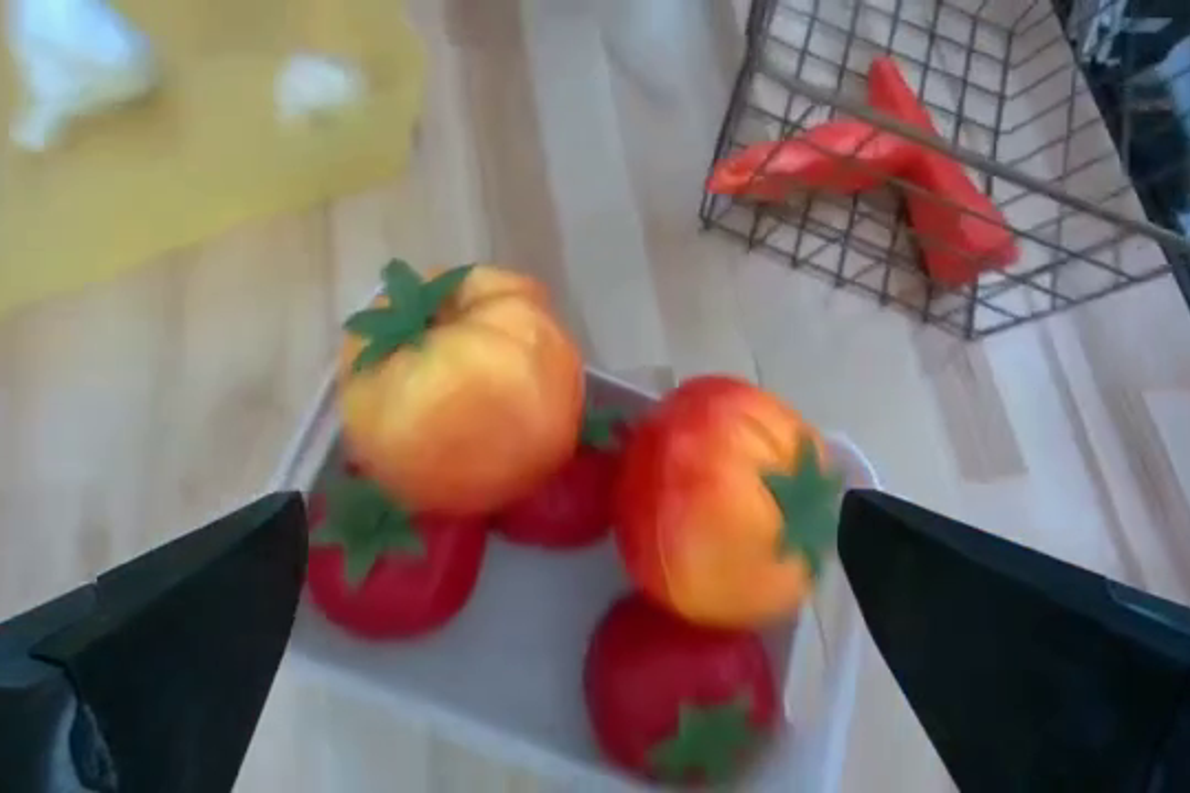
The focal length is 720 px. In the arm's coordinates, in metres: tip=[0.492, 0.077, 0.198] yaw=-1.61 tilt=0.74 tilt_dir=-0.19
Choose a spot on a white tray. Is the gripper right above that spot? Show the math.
White tray: at (485, 679)
Spot straight below the gripper: (470, 625)
Error right in the image ≈ 0.007 m
Error up in the image ≈ -0.021 m
Image right, in the arm's axes = (cos(yaw), sin(yaw)) = (cos(-1.61), sin(-1.61)) = (-0.039, -0.999)
Image up, in the arm's axes = (-sin(yaw), cos(yaw)) = (0.999, -0.039)
Move = error right * image right + error up * image up = 0.007 * (-0.039, -0.999) + (-0.021) * (0.999, -0.039) = (-0.021, -0.006) m
Goal = tip + move = (0.492, 0.077) + (-0.021, -0.006) = (0.471, 0.071) m
Length of the move = sqrt((-0.021)^2 + (-0.006)^2) = 0.022 m
Lined up (within 0.02 m)? 0.022 >= 0.02, so no
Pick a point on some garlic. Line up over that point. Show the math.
Garlic: at (84, 56)
Spot straight below the gripper: (470, 625)
Error right in the image ≈ -0.173 m
Error up in the image ≈ 0.224 m
Image right, in the arm's axes = (cos(yaw), sin(yaw)) = (cos(-1.61), sin(-1.61)) = (-0.039, -0.999)
Image up, in the arm's axes = (-sin(yaw), cos(yaw)) = (0.999, -0.039)
Move = error right * image right + error up * image up = -0.173 * (-0.039, -0.999) + 0.224 * (0.999, -0.039) = (0.231, 0.164) m
Goal = tip + move = (0.492, 0.077) + (0.231, 0.164) = (0.723, 0.241) m
Length of the move = sqrt(0.231^2 + 0.164^2) = 0.283 m
Lined up before the move (within 0.02 m)? 0.283 >= 0.02, so no
